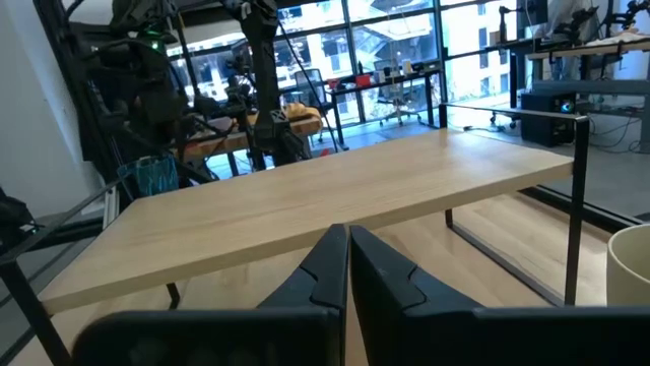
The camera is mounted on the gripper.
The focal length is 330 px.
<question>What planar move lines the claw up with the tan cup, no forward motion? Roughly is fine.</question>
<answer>The move is 0.17 m to the right and 0.05 m down.</answer>
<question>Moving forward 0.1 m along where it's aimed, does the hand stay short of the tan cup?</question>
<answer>no</answer>
